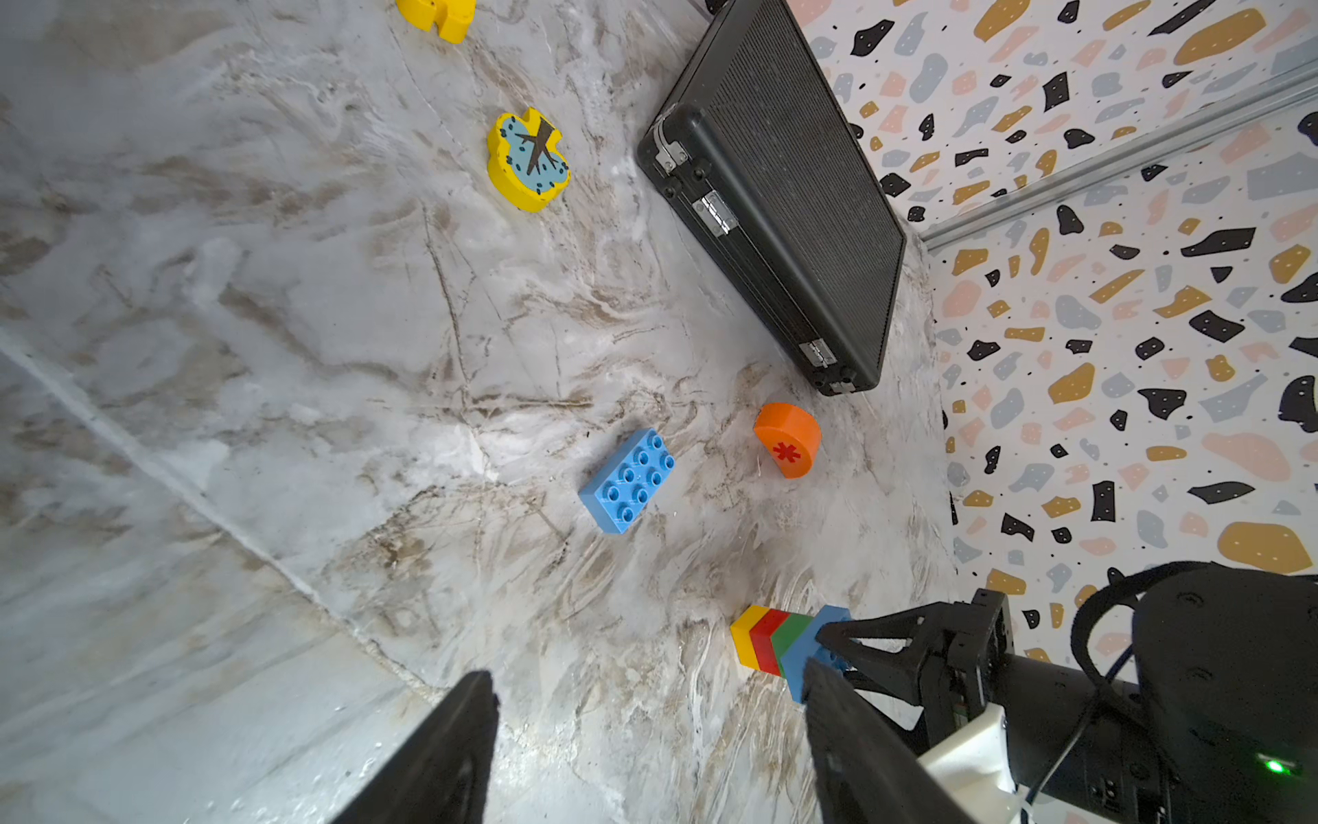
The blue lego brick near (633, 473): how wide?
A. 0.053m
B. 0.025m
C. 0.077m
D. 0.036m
D
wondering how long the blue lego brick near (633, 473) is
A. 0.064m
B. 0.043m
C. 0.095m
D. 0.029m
A
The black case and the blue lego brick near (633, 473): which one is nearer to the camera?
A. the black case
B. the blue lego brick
B
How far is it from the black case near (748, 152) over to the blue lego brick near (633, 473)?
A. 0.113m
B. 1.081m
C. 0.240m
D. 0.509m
C
